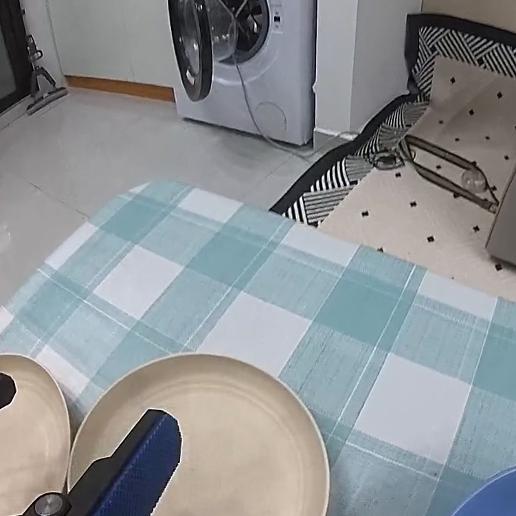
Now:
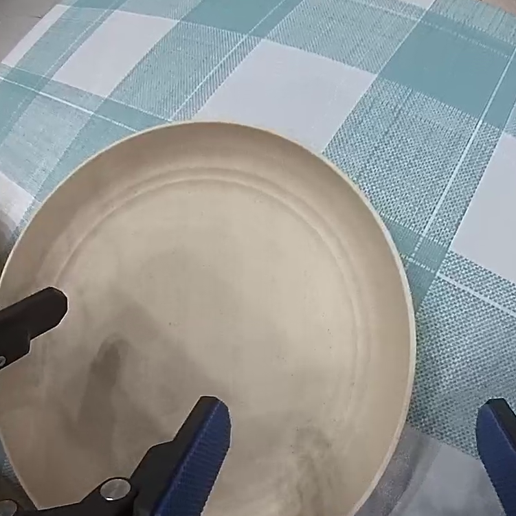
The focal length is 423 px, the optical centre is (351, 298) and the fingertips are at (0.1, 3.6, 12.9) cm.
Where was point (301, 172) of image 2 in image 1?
[264, 385]
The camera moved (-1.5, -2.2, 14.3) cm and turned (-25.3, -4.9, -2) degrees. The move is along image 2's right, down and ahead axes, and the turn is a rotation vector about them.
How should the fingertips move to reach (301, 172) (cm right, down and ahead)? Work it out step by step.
Same point in image 1: (264, 385)
Lens distortion: too large to triangulate
Depth by eye ≈ 17.1 cm
Right of the camera ≈ -2.1 cm
Down from the camera ≈ -5.3 cm
Offset = (right, down, depth) − fingertips = (-2.1, -5.3, 17.1) − (0.1, 3.6, 12.9) = (-2.2, -8.9, 4.2) cm
Between the fingers? no
